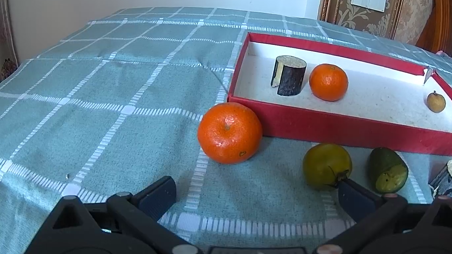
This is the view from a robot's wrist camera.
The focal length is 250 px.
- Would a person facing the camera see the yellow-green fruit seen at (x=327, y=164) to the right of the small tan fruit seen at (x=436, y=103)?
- yes
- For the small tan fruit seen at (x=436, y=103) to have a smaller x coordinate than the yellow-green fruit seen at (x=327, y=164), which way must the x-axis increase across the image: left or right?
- left
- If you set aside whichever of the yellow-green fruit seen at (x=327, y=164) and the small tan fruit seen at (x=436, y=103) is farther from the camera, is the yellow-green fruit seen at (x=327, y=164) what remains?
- yes
